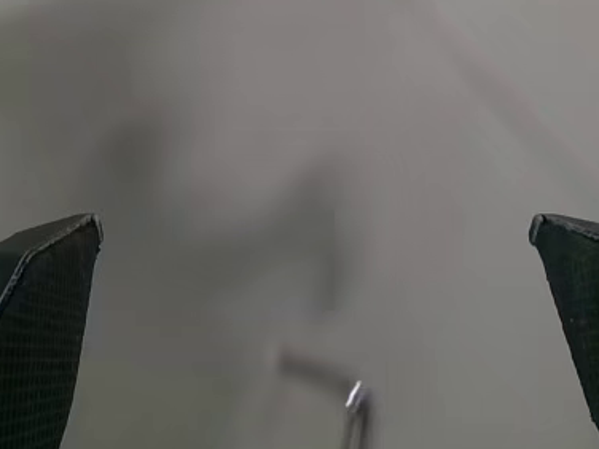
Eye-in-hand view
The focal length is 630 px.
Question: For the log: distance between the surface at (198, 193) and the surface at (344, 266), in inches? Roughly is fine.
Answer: 2 inches

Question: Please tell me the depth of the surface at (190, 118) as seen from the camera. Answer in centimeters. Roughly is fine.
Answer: 17 centimeters

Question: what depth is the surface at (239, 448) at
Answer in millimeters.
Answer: 136 millimeters

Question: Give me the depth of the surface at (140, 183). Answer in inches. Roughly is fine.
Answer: 6 inches

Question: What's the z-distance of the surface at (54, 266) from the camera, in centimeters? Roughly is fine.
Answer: 8 centimeters

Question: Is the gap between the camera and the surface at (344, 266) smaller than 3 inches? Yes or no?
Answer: no

